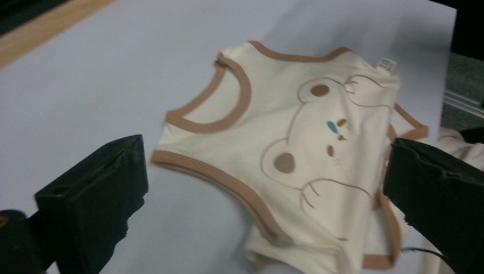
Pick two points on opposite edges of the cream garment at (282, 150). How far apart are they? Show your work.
True size ≈ 22.8 cm
Opposite edges: (165, 124), (380, 172)
Apparent size = √((380 − 165)² + (172 − 124)²) = 220 px
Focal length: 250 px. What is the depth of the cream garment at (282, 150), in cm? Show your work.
Distance from the camera = focal length × true size ÷ apparent size = 250 × 22.8 ÷ 220 = 25.9 cm
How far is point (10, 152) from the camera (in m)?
0.246
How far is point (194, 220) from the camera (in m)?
0.216
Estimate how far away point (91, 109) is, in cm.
27.9
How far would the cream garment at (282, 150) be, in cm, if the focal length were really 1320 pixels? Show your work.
Distance from the camera = focal length × true size ÷ apparent size = 1320 × 22.8 ÷ 220 = 136.8 cm
